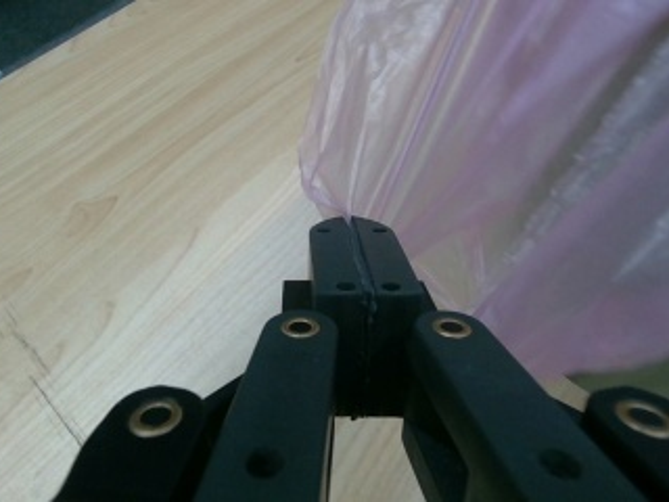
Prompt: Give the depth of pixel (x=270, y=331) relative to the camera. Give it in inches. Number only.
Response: 3.0

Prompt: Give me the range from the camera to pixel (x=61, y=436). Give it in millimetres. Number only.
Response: 213

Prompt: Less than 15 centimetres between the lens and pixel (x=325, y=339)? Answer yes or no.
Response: Yes.

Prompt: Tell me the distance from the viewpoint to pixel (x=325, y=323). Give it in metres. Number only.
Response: 0.078

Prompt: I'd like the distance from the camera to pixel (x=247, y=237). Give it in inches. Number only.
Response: 10.5

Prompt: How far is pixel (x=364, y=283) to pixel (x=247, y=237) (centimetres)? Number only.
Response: 18.7

